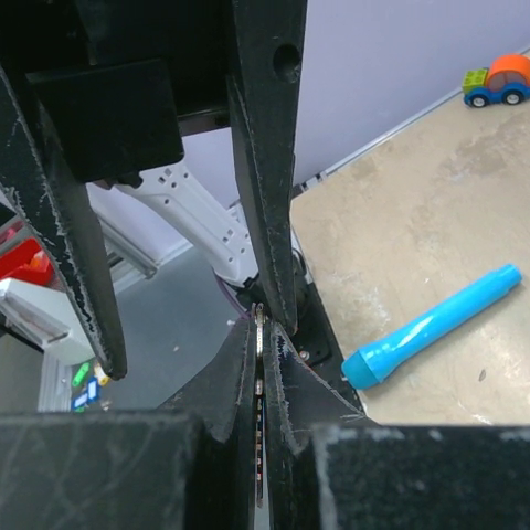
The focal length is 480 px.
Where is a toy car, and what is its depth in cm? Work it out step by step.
Position in the image: (498, 83)
Opposite edges: (497, 59), (501, 102)
Span in the image = √((501 - 497)² + (102 - 59)²) = 43 px
Physical span ≈ 6.1 cm
Depth = focal length · physical span / span in the image = 480 · 6.1 / 43 = 68.1 cm
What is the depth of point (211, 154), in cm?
84.3
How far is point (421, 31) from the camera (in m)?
0.761
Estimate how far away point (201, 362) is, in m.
0.758
